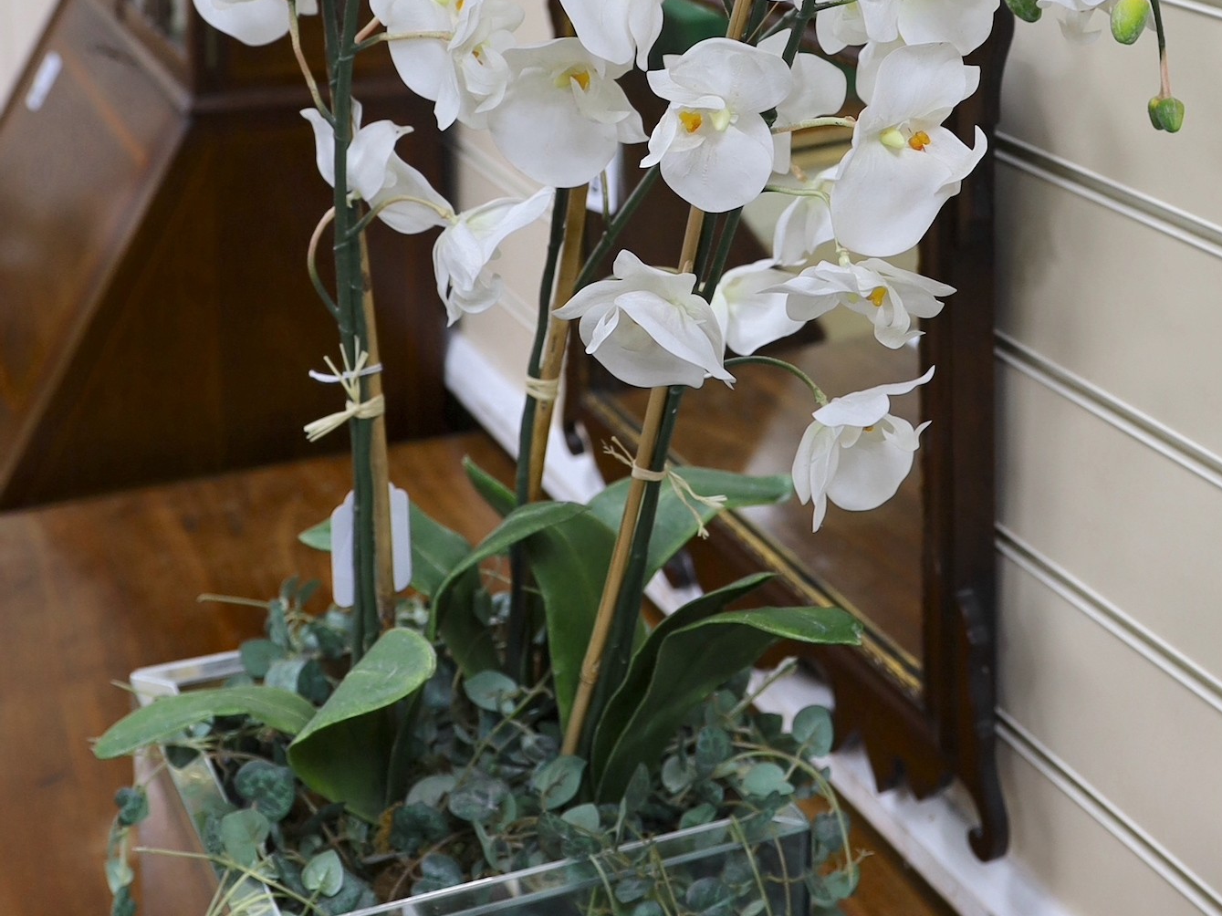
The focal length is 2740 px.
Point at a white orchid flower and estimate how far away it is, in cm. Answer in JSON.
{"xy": [449, 10], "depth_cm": 100.3}
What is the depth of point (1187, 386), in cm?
120.9
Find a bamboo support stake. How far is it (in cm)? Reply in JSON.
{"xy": [638, 468], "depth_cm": 107.0}
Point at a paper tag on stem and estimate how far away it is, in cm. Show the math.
Pixel: (348, 546)
Edges: (335, 601), (409, 498)
Apparent size = sqrt((409 - 335)**2 + (601 - 498)**2) = 127 px
Actual size ~ 5.5 cm
Distance from the camera = focal length * actual size / apparent size = 2740 * 5.5 / 127 = 118.7 cm
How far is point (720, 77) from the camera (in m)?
0.919
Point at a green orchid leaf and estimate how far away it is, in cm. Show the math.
Pixel: (695, 675)
Edges: (592, 750), (825, 605)
Apparent size = sqrt((825 - 592)**2 + (750 - 605)**2) = 274 px
Actual size ~ 11.5 cm
Distance from the camera = focal length * actual size / apparent size = 2740 * 11.5 / 274 = 115.0 cm
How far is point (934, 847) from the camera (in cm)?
141.8
